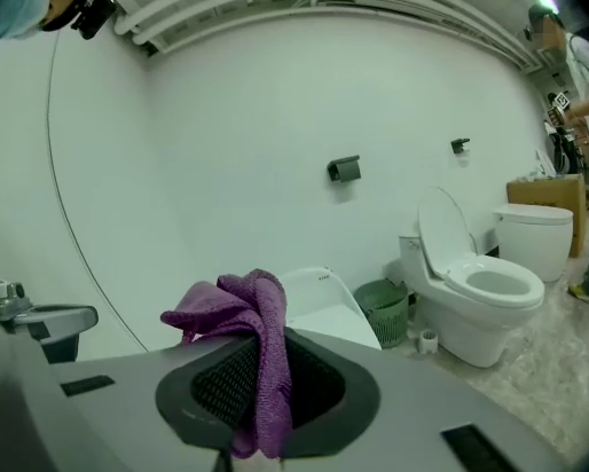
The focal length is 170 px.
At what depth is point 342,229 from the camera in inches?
42.86

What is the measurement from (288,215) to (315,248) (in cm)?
26.5

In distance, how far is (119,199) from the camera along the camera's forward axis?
1.793 ft

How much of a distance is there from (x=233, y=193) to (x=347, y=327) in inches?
37.05

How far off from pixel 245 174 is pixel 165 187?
1.832 feet

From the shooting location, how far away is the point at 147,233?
68.6cm

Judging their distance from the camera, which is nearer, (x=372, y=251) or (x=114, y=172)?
(x=114, y=172)

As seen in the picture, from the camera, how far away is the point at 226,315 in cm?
9.3

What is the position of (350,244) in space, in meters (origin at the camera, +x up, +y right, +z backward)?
(-0.054, 0.357, -1.101)

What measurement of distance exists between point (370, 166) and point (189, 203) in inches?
47.30

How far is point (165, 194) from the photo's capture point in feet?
3.04

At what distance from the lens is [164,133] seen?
3.005ft

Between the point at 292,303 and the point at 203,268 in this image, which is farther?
the point at 203,268

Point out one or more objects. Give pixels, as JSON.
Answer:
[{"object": "purple cloth", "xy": [256, 303]}]

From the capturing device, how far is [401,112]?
1034mm

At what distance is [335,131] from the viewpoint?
1022mm

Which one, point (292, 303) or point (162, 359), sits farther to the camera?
point (292, 303)

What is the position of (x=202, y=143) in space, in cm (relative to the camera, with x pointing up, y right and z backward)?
(61.6, -58.7, -96.1)
